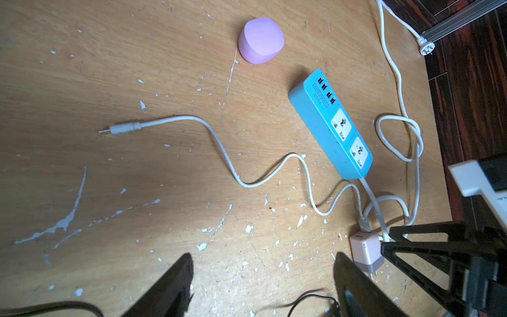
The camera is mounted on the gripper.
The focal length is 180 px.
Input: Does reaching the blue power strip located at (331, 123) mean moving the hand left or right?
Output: right
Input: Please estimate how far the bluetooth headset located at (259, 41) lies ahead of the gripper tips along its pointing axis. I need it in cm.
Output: 18 centimeters
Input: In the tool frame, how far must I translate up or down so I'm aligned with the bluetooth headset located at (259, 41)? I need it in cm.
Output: up: 11 centimeters
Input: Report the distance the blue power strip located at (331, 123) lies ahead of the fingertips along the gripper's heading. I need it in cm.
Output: 17 centimeters
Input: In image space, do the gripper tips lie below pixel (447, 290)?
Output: no
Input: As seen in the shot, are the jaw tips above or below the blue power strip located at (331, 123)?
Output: below
